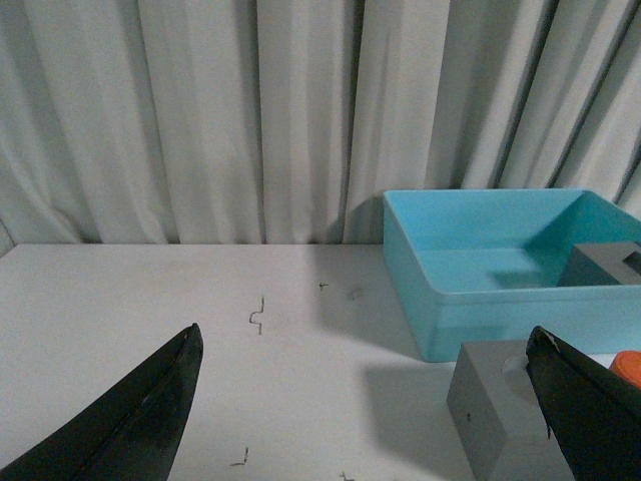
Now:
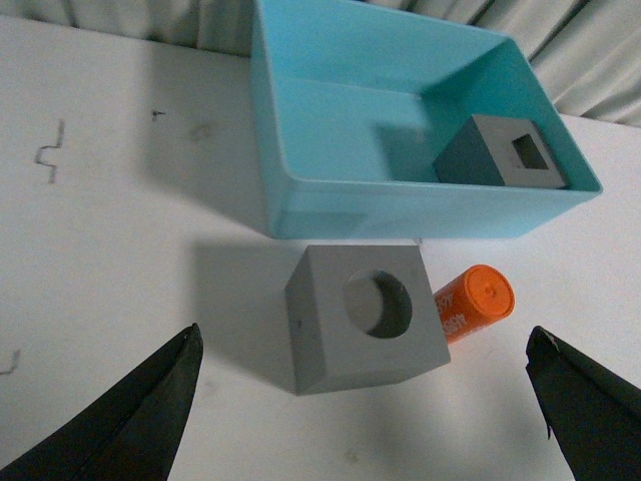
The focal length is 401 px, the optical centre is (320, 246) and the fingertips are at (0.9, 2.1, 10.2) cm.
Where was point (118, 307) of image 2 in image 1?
[313, 414]
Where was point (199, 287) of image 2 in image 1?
[374, 400]
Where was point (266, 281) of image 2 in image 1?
[429, 394]
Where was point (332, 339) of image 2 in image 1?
[502, 407]
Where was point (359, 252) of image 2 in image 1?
[508, 344]
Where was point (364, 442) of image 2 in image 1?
out of view
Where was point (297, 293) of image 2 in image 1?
[459, 391]
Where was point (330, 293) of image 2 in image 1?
[491, 374]
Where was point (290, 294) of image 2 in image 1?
[452, 400]
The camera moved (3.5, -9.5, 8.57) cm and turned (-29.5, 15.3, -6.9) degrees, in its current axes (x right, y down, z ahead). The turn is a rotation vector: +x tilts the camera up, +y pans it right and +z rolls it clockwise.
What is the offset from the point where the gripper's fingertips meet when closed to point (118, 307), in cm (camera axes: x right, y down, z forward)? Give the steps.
Match in image 1: (313, 414)
Lens distortion: small
With the camera's turn undone = (313, 414) rotated by (29.5, -15.3, 6.9) degrees = (198, 192)
Shift in y = 192 - 307 = -115 px
Pixels from centre = 192 - 246 = -54 px
Depth = (focal length * move down - pixels from centre * move ahead) / shift = (401 * (-9.5) - (-54) * 8.57) / (-115) = (-3809.5 - (-462.78)) / (-115) = -3346.72 / (-115) = 29.1 cm
Right of the camera = (x - centre x) * depth / focal length = (118 - 320) * 29.1 / 401 = -14.7 cm
Down from the camera = (y - centre y) * depth / focal length = (307 - 246) * 29.1 / 401 = 4.4 cm
Offset = (right, down, depth) - fingertips = (-14.7, 4.4, 29.1) - (0.9, 2.1, 10.2) = (-15.6, 2.3, 18.9) cm
Would the fingertips close on that exact spot? no
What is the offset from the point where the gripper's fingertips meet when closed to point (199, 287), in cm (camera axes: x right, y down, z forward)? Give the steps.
Match in image 1: (374, 400)
Lens distortion: small
With the camera's turn undone = (374, 400) rotated by (29.5, -15.3, 6.9) degrees = (259, 184)
Shift in y = 184 - 287 = -103 px
Pixels from centre = 184 - 246 = -62 px
Depth = (focal length * move down - pixels from centre * move ahead) / shift = (401 * (-9.5) - (-62) * 8.57) / (-103) = (-3809.5 - (-531.34)) / (-103) = -3278.16 / (-103) = 31.8 cm
Right of the camera = (x - centre x) * depth / focal length = (199 - 320) * 31.8 / 401 = -9.6 cm
Down from the camera = (y - centre y) * depth / focal length = (287 - 246) * 31.8 / 401 = 3.3 cm
Offset = (right, down, depth) - fingertips = (-9.6, 3.3, 31.8) - (0.9, 2.1, 10.2) = (-10.5, 1.2, 21.6) cm
Would the fingertips close on that exact spot? no
